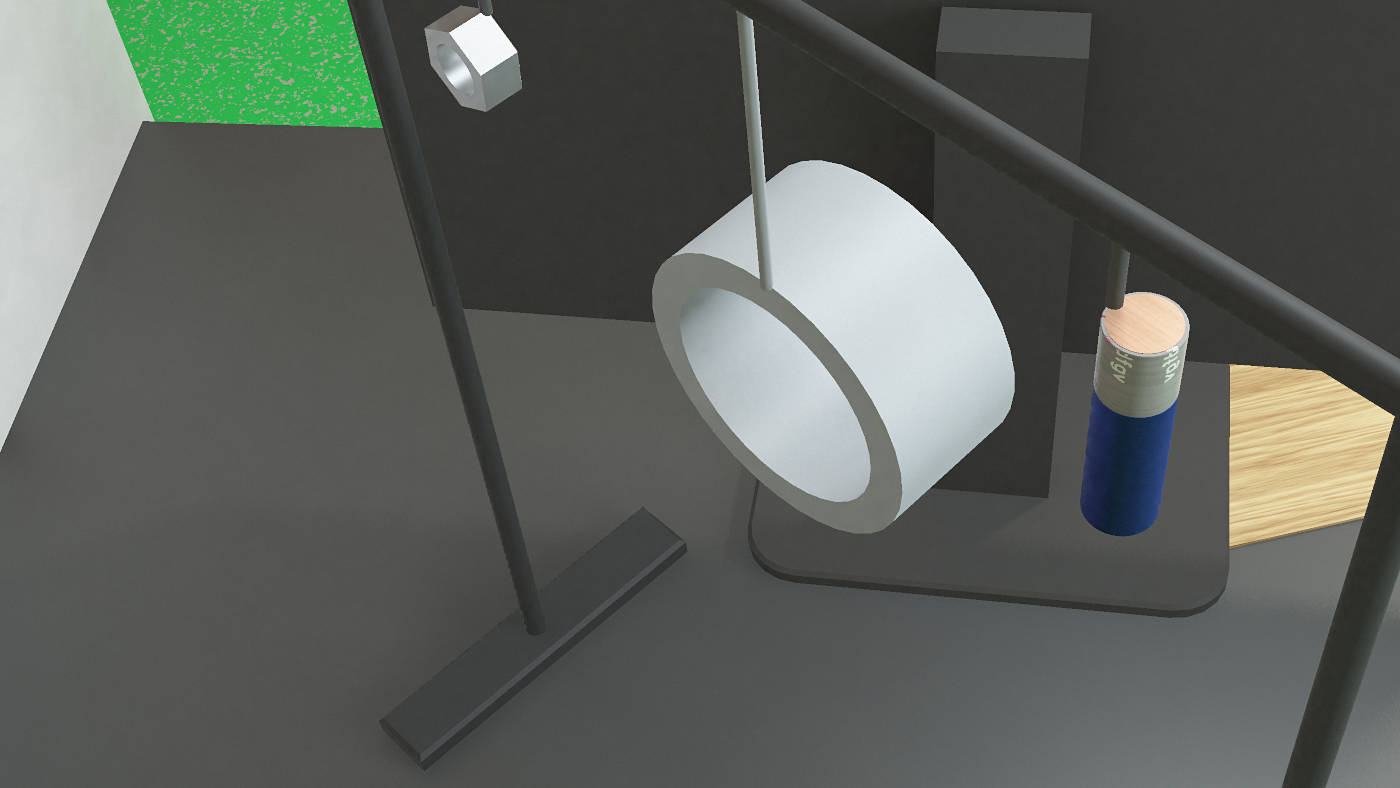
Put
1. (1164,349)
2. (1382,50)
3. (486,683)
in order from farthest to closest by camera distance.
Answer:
(486,683)
(1382,50)
(1164,349)

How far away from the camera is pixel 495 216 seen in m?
0.876

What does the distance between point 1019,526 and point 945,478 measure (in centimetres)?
4.1

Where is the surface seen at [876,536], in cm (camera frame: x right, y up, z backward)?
(8.2, -6.6, -92.0)

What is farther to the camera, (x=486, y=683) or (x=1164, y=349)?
(x=486, y=683)

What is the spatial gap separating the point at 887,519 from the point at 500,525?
30.3cm

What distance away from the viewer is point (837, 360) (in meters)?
0.530

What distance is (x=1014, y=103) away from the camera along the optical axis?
74.0 cm

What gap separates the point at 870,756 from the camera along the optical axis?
0.863m

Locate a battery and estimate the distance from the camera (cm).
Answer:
(1132, 412), 42.4 cm

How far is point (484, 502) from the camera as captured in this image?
966mm

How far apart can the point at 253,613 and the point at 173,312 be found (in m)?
0.207

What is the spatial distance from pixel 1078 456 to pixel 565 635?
0.840ft

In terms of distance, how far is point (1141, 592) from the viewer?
0.890 metres

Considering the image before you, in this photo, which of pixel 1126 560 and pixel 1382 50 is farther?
pixel 1126 560

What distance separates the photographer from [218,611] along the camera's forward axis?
3.080ft

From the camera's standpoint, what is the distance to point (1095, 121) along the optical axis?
2.543ft

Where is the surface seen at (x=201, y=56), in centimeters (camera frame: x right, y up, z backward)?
(-62.4, 42.2, -248.7)
